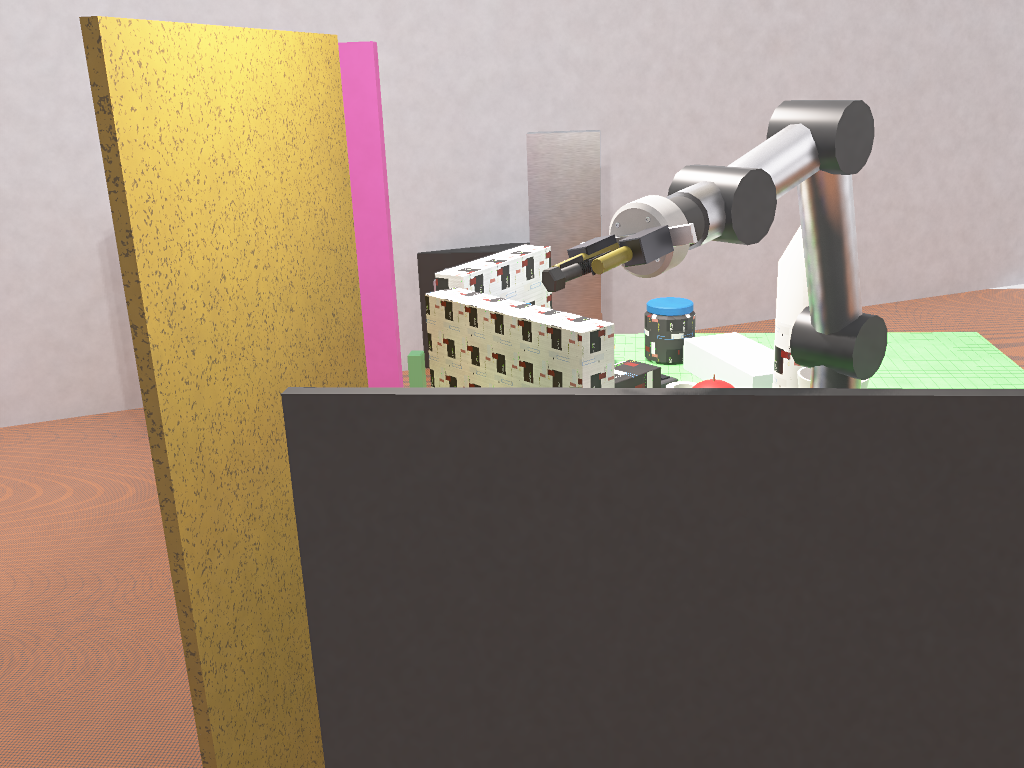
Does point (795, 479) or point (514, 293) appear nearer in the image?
point (795, 479)

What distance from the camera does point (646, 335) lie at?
1.693 meters

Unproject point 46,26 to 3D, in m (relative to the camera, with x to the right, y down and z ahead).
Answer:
(-1.763, -1.354, 3.711)

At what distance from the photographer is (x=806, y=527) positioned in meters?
0.898

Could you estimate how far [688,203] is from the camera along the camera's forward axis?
35.76 inches

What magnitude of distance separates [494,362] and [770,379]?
452 millimetres

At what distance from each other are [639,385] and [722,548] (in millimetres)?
512

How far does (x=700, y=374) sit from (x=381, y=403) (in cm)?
81.3

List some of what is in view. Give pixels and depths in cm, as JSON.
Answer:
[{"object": "jar", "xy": [668, 329], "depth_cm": 165.8}]

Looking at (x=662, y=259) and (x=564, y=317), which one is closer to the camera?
(x=662, y=259)

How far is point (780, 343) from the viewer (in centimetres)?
133.5

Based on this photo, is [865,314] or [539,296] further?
[539,296]

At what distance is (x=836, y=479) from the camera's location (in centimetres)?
88.0

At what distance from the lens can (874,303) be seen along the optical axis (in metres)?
5.435

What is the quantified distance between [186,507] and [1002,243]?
18.252ft

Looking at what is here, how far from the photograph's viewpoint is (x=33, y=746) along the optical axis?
209.8 cm

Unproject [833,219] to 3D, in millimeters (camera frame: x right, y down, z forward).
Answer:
(337, -172, 1026)

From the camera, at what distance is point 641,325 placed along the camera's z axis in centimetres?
496.5
